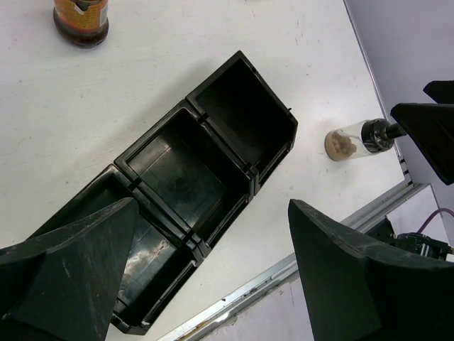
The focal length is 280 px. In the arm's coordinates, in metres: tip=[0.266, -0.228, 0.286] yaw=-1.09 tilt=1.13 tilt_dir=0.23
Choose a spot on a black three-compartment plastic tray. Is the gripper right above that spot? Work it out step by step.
Black three-compartment plastic tray: pixel (199, 166)
Where the gripper would land: (129, 215)
Gap right in the picture ≈ 0.099 m
Gap up in the picture ≈ 0.078 m
Picture right, in the arm's axes = (cos(yaw), sin(yaw)) = (cos(-1.09), sin(-1.09)) = (0.462, -0.887)
Picture up, in the arm's axes = (-sin(yaw), cos(yaw)) = (0.887, 0.462)
Move = gap right × picture right + gap up × picture up = 0.099 × (0.462, -0.887) + 0.078 × (0.887, 0.462) = (0.115, -0.052) m
Goal = tip + move = (0.266, -0.228) + (0.115, -0.052) = (0.381, -0.280) m
Distance to move = √(0.115² + (-0.052)²) = 0.126 m
Lined up (within 0.02 m)? 0.126 ≥ 0.02, so no
